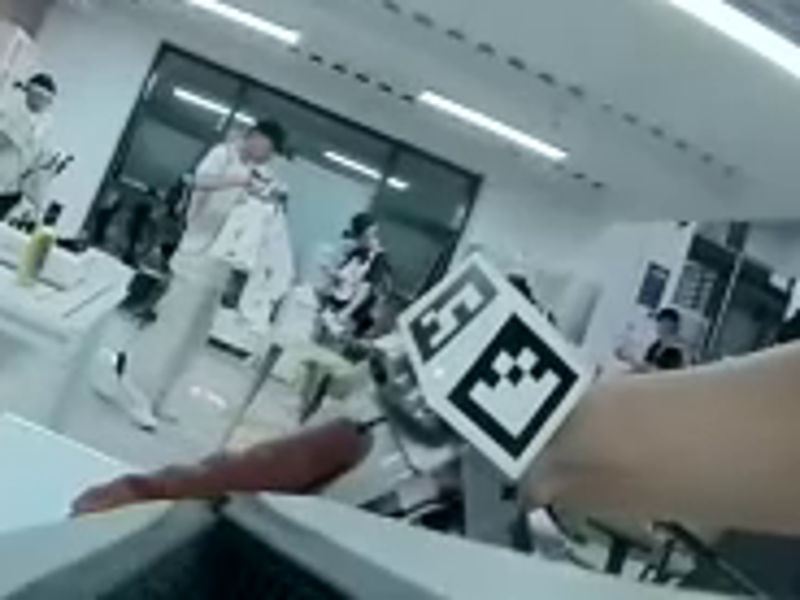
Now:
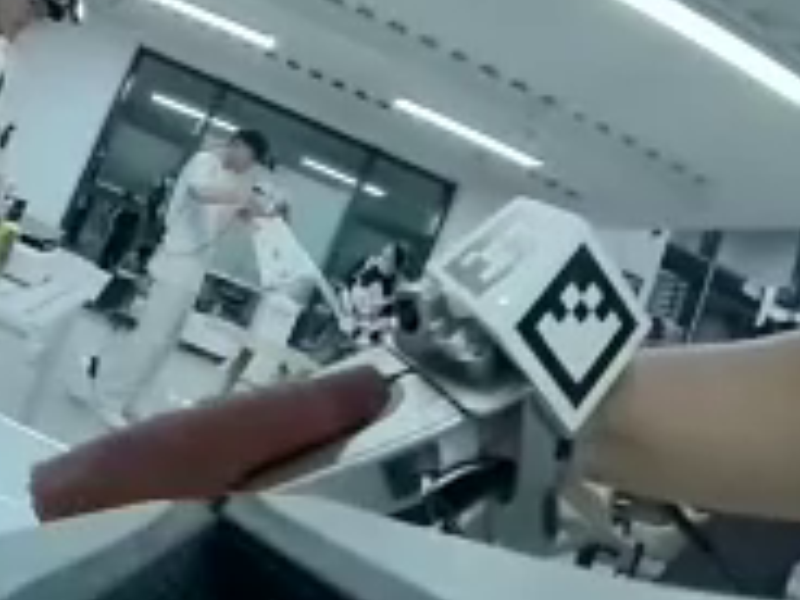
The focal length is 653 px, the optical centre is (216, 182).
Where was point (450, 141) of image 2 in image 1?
[474, 133]
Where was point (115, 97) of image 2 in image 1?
[139, 93]
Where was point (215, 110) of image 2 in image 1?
[239, 105]
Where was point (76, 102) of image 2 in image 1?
[100, 98]
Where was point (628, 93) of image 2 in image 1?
[656, 85]
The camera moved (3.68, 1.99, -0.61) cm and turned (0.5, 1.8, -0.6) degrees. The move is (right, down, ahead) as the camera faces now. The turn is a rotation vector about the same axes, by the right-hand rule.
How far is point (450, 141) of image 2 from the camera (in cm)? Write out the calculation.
Match in image 1: (474, 133)
Lens distortion: too large to triangulate
Estimated depth ≈ 472.5 cm
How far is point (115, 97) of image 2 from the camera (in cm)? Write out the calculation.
Match in image 1: (139, 93)
Lens distortion: small
Corrected for the turn = (139, 93) rotated by (-0.5, -1.8, 0.6) degrees = (119, 98)
Disparity in x = 119 − 115 = 4 px, too small to triangulate
Estimated depth ≈ 468.4 cm
